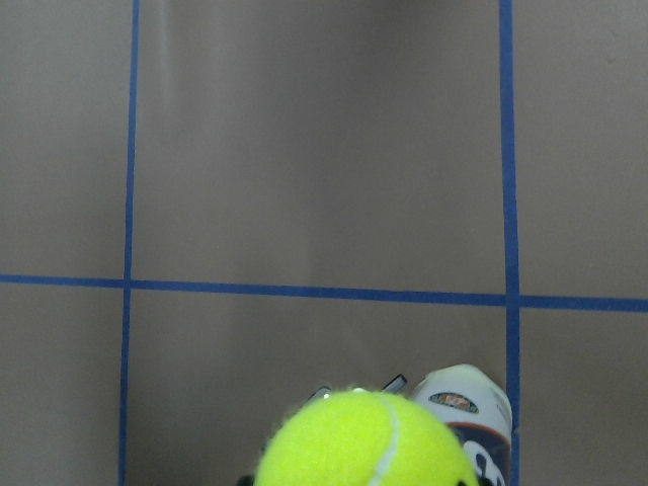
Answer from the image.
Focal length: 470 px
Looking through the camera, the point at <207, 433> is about 18.8 inches away.
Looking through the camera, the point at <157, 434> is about 19.8 inches away.
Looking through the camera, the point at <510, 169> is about 15.0 inches away.
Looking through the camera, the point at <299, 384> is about 17.4 inches away.
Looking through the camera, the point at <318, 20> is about 17.7 inches away.
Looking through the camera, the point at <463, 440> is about 9.0 inches away.
